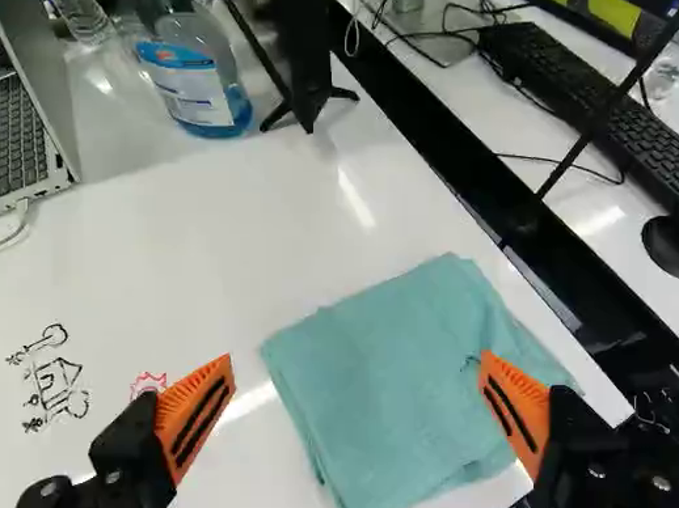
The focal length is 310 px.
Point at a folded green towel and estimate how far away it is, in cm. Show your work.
Position in the image: (405, 379)
Edges: (302, 440), (531, 332)
Apparent span = sqrt((531 - 302)^2 + (440 - 332)^2) = 253 px
Physical span ≈ 25.0 cm
Depth = focal length * physical span / apparent span = 310 * 25.0 / 253 = 30.6 cm
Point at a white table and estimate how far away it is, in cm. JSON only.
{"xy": [201, 272], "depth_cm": 35.7}
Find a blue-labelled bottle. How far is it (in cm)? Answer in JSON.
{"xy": [194, 76], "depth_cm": 36.3}
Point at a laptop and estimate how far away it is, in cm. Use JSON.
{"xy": [20, 128], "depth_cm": 43.2}
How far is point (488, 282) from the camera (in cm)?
33.6
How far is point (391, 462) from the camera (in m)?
0.27
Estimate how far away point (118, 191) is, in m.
0.40
